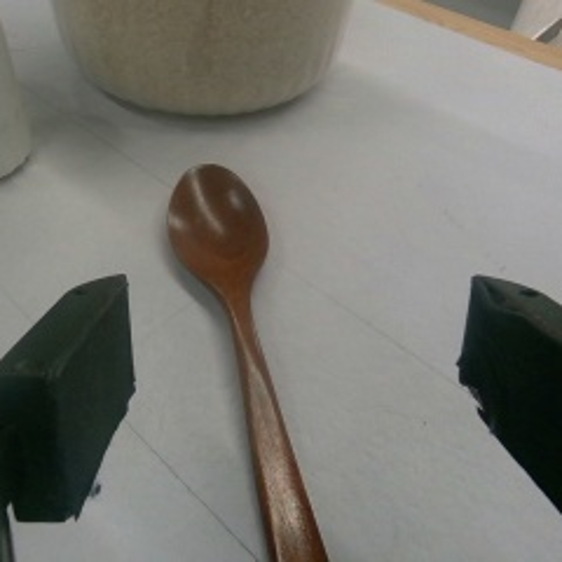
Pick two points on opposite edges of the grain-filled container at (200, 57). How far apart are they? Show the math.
Physical size ≈ 14.4 cm
Edge pixels: (73, 57), (331, 57)
Size in pixels = 331 - 73 = 258 px
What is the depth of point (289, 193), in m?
0.254
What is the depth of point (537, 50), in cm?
44.7
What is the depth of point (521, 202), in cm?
26.0
